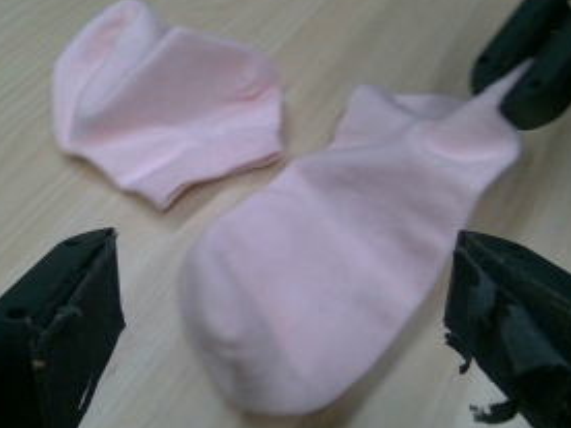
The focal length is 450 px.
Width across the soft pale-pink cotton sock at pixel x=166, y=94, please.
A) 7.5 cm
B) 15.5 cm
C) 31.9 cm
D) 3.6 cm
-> A
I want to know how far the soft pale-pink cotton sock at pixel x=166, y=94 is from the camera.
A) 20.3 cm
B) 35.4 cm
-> A
